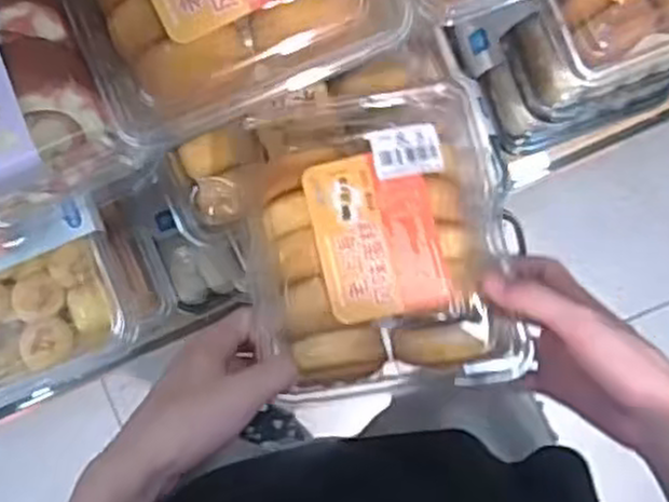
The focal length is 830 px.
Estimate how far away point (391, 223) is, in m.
0.483
